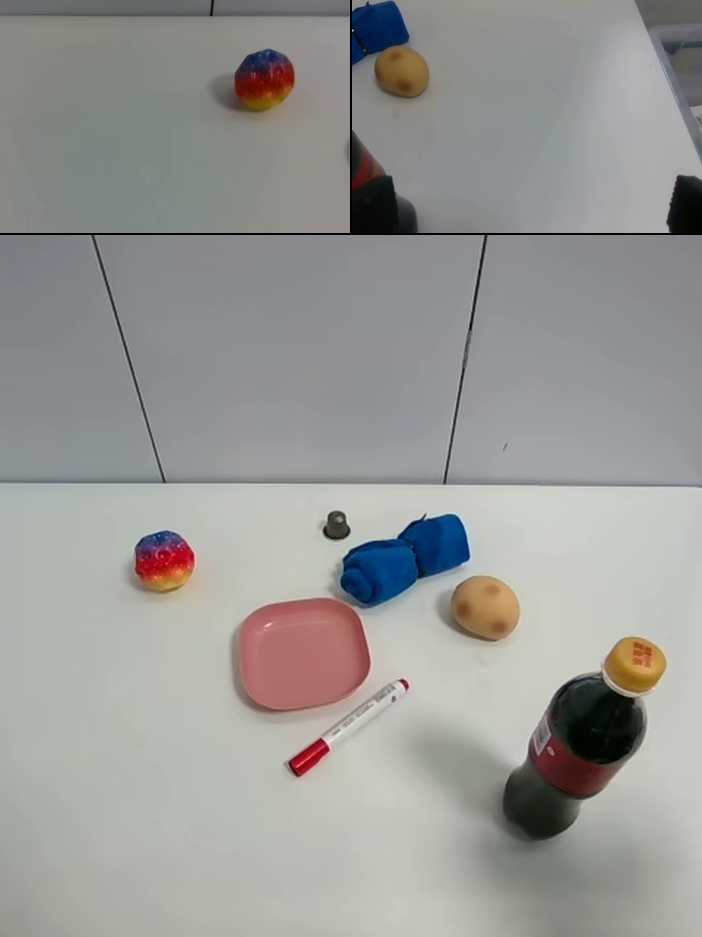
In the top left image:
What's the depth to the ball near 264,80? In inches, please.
I'd say 20.2 inches.

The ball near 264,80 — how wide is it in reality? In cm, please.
I'd estimate 6.8 centimeters.

